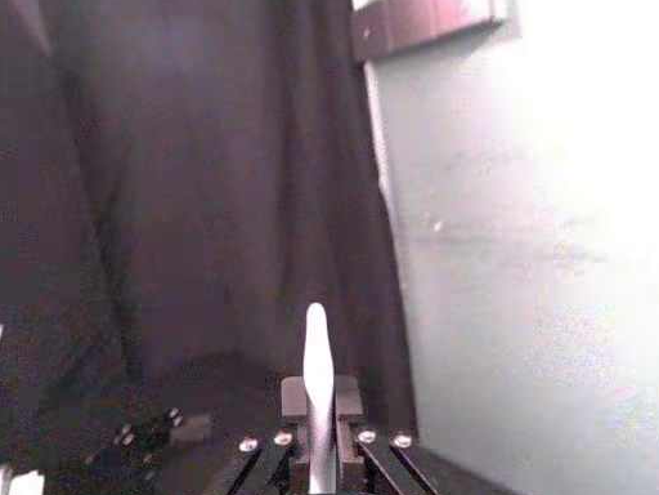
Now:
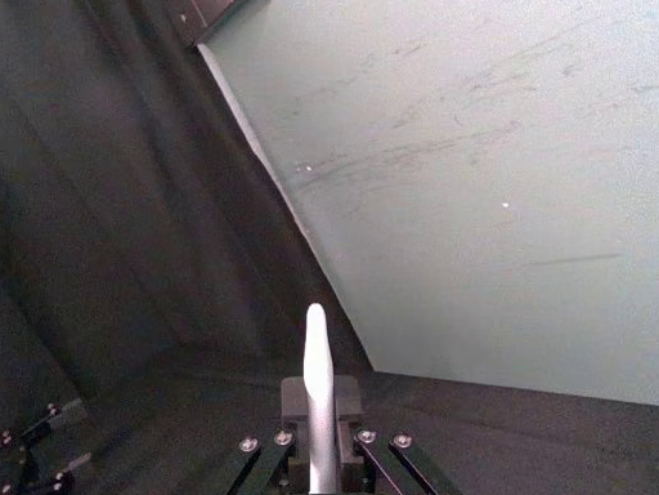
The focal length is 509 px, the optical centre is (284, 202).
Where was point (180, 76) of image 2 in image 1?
[339, 87]
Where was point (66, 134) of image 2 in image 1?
[211, 105]
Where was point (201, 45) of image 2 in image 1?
[369, 65]
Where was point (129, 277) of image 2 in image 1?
[216, 268]
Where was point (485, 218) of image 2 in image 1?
[628, 351]
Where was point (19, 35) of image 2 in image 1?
out of view
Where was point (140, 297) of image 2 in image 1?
[220, 291]
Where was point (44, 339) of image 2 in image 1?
[116, 301]
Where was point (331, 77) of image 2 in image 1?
[509, 148]
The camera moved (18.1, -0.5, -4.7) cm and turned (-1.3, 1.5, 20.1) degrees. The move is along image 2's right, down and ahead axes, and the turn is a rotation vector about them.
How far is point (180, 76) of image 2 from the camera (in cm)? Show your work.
Same point in image 1: (339, 87)
Lens distortion: small
Corrected for the turn = (339, 87) rotated by (1.3, -1.5, -20.1) degrees = (281, 66)
Parallax in x = 281 - 180 = 101 px
Pixels from centre = 281 - 284 = -3 px
Depth = (focal length * move right - pixels from centre * move ahead) / parallax = (509 * 18.1 - (-3) * (-4.7)) / 101 = (9212.9 - 14.1) / 101 = 9198.8 / 101 = 91.1 cm
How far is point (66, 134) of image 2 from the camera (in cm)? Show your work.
Same point in image 1: (211, 105)
Lens distortion: small
Corrected for the turn = (211, 105) rotated by (1.3, -1.5, -20.1) degrees = (166, 126)
Parallax in x = 166 - 66 = 100 px
Pixels from centre = 166 - 284 = -118 px
Depth = (focal length * move right - pixels from centre * move ahead) / parallax = (509 * 18.1 - (-118) * (-4.7)) / 100 = (9212.9 - 554.6) / 100 = 8658.3 / 100 = 86.6 cm
